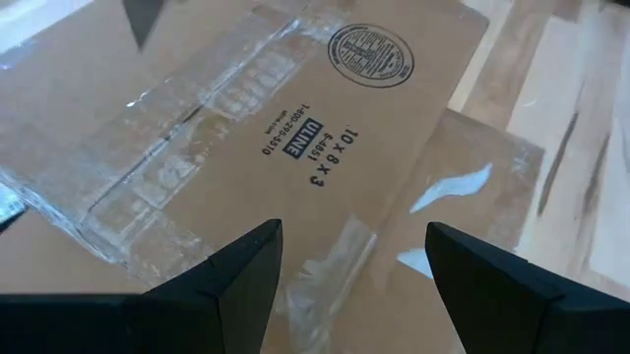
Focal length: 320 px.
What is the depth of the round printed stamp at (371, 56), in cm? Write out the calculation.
Physical size ≈ 5.4 cm
Opposite edges: (331, 40), (411, 72)
Size in the image = √((411 - 331)² + (72 - 40)²) = 86 px
Depth = focal length × physical size / size in the image = 320 × 5.4 / 86 = 20.1 cm
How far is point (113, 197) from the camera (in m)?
0.140
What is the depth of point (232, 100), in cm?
17.3
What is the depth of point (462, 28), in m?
0.212
